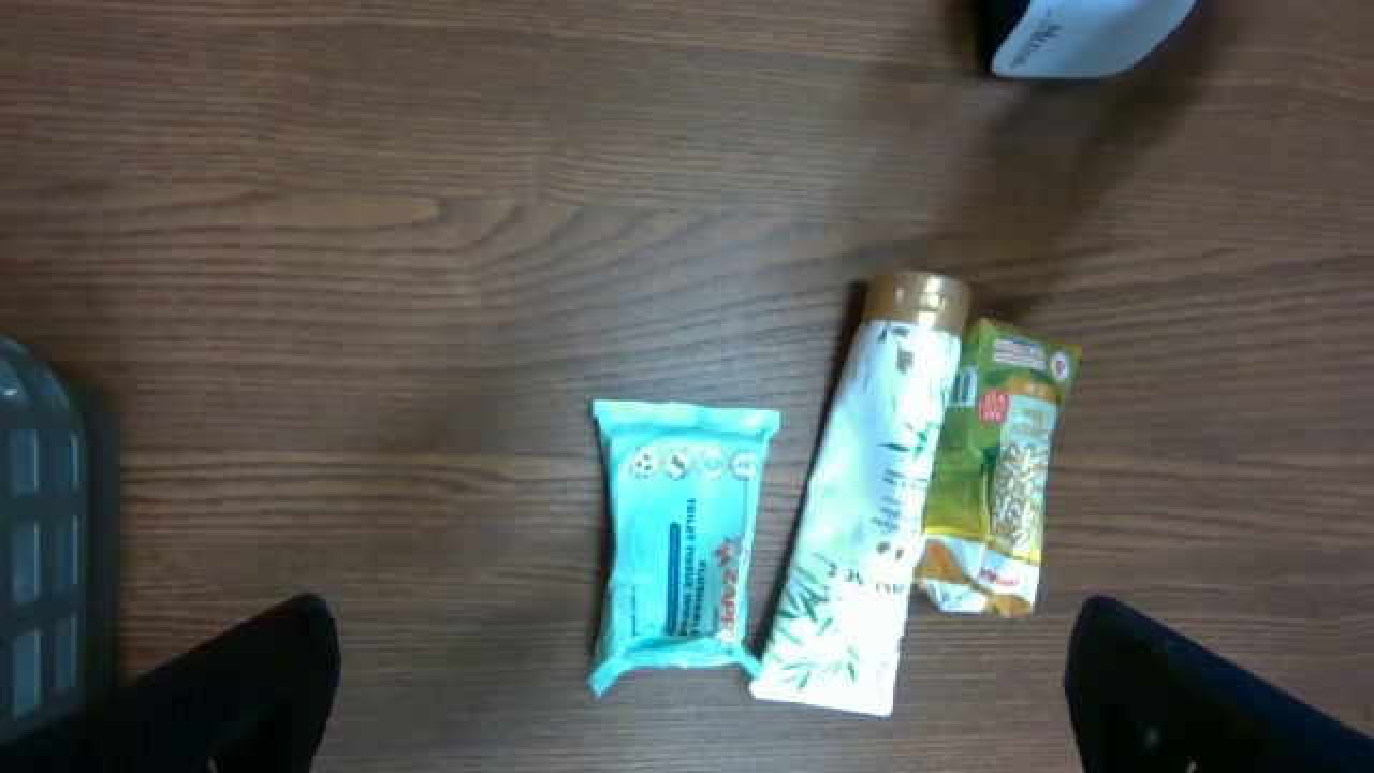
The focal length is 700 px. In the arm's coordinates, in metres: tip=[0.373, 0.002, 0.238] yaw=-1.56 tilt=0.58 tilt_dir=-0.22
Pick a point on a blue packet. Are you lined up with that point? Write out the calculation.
Blue packet: pixel (683, 451)
Spot straight below the gripper: (612, 514)
Offset right in the picture ≈ 0.032 m
Offset up in the picture ≈ 0.029 m
Picture right, in the arm's axes = (cos(yaw), sin(yaw)) = (cos(-1.56), sin(-1.56)) = (0.011, -1.000)
Picture up, in the arm's axes = (-sin(yaw), cos(yaw)) = (1.000, 0.011)
Move = offset right × picture right + offset up × picture up = 0.032 × (0.011, -1.000) + 0.029 × (1.000, 0.011) = (0.029, -0.032) m
Target = tip + move = (0.373, 0.002) + (0.029, -0.032) = (0.402, -0.030) m
Distance to move = √(0.029² + (-0.032)²) = 0.043 m
Lined up (within 0.02 m)? 0.043 ≥ 0.02, so no
